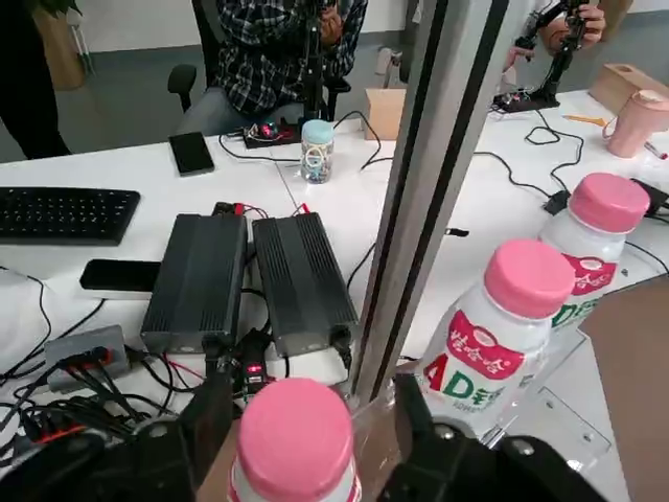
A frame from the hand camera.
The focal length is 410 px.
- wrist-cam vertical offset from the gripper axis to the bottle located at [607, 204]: up 71 millimetres
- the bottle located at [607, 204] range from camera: 237 millimetres
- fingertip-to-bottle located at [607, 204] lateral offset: right 167 millimetres
